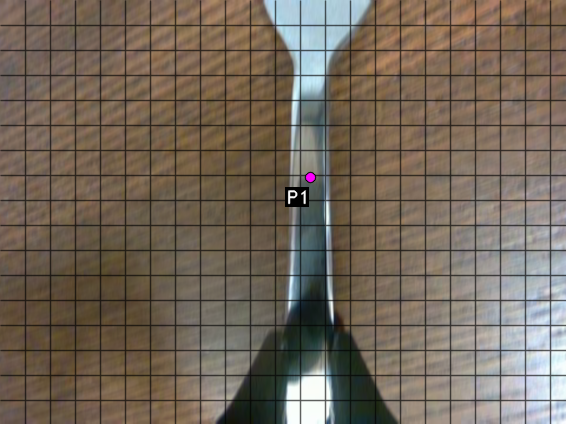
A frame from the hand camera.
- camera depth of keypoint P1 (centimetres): 8.6
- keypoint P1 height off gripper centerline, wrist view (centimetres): up 4.2
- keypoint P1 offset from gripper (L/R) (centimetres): right 0.1
